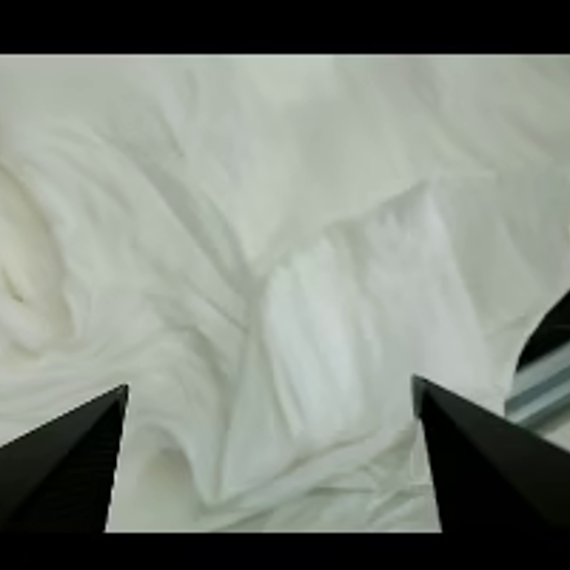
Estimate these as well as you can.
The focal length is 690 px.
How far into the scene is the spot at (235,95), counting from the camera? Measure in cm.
It's about 35.3 centimeters away.

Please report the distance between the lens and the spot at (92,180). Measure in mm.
322 millimeters from the camera.

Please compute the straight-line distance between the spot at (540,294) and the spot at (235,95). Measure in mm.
They're about 230 millimeters apart.

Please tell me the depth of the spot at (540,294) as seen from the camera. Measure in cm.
About 44.0 centimeters from the camera.

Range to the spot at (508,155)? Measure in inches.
The camera is 16.4 inches from the spot at (508,155).

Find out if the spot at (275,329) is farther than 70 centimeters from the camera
no

